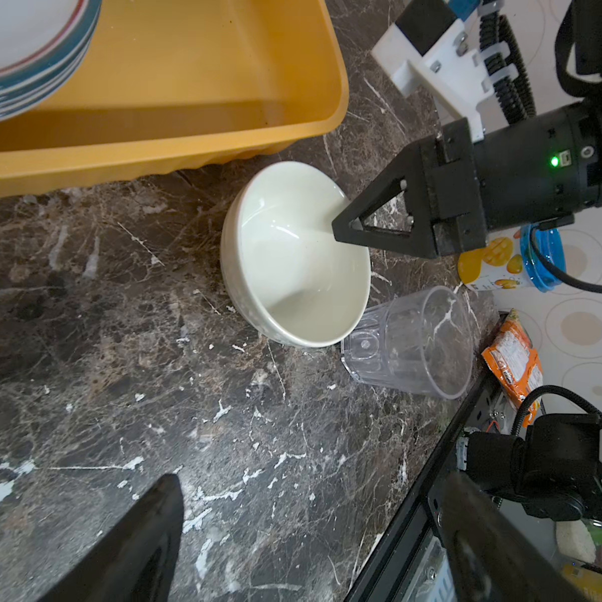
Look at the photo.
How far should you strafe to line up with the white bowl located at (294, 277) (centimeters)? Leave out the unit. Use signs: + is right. -1.2
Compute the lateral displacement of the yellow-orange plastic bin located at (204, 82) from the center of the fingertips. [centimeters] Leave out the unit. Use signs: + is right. -7.8
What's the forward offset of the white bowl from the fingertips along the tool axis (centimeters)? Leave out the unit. 19.3
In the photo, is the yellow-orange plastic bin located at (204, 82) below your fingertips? no
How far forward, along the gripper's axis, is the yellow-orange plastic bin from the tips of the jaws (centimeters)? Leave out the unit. 23.5
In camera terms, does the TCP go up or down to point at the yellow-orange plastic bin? up
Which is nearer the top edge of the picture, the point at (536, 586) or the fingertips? the fingertips
